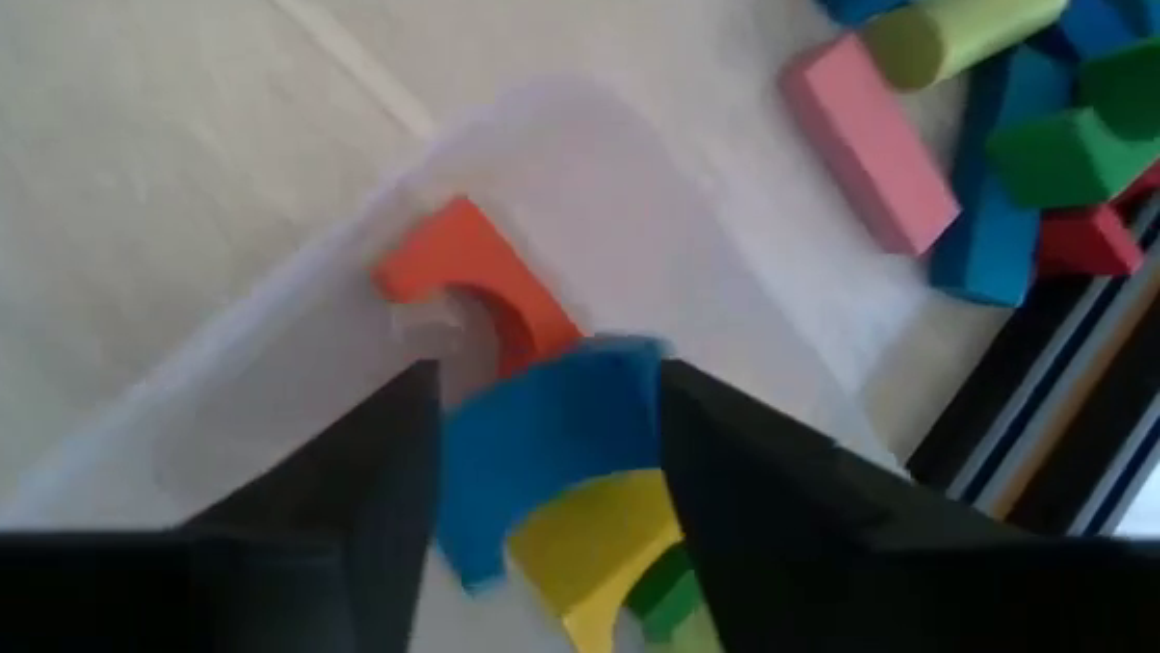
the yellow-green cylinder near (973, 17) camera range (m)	0.22
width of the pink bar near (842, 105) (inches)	1
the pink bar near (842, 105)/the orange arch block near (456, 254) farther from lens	pink bar
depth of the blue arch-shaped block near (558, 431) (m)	0.13
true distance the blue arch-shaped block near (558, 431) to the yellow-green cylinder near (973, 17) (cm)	20
